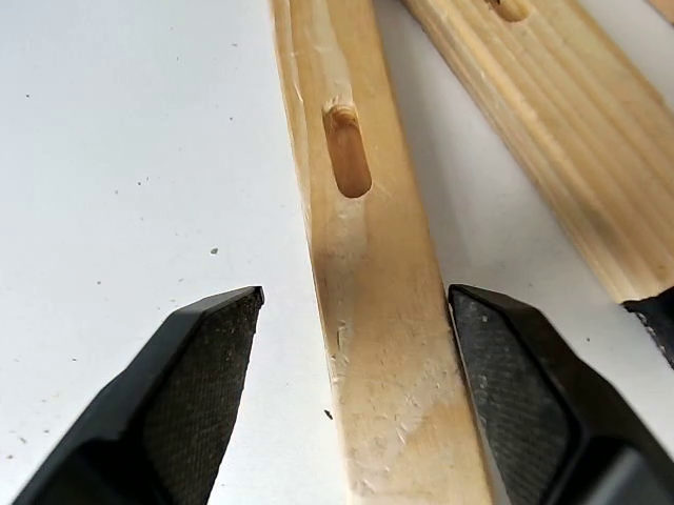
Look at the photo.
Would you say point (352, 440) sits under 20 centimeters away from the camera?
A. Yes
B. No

A.

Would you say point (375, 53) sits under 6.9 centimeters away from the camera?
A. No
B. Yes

A.

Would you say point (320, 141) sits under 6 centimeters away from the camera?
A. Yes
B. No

B.

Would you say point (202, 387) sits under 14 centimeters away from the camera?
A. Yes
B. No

A.

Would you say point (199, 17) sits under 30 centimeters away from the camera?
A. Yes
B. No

A.

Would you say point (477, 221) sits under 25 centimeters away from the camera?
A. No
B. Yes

B.

